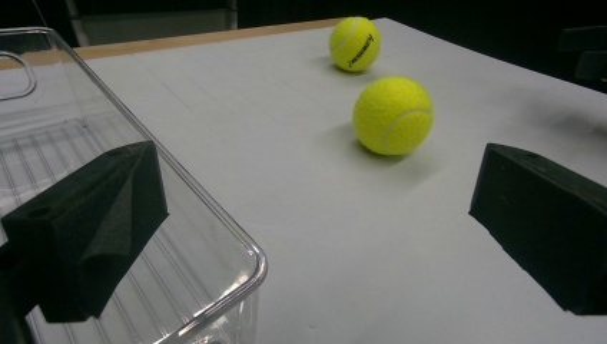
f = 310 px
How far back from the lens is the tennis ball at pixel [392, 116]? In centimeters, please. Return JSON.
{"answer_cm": 23.9}
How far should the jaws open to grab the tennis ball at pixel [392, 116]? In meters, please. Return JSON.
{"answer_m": 0.063}
